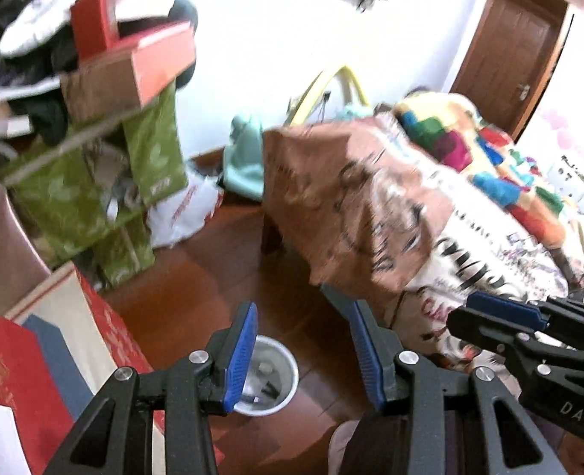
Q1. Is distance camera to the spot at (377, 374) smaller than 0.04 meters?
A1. No

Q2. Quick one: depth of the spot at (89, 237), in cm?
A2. 47.2 centimeters

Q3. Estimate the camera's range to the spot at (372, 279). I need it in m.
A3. 0.490 meters

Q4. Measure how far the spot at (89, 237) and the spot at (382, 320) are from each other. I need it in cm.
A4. 68.7 centimeters

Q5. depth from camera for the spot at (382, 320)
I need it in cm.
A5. 51.9 centimeters

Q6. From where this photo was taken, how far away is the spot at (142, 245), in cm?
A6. 74.3 centimeters

